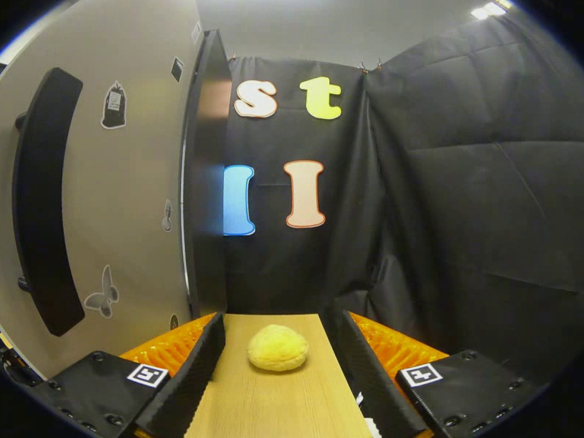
point column 244, row 318 depth (from camera) (millimeters) ... 677
point-to-point distance point column 279, row 55–point column 190, row 293 (millimeters) ... 1058
measured distance point column 285, row 240 to point column 244, row 325 (millimeters) ... 343
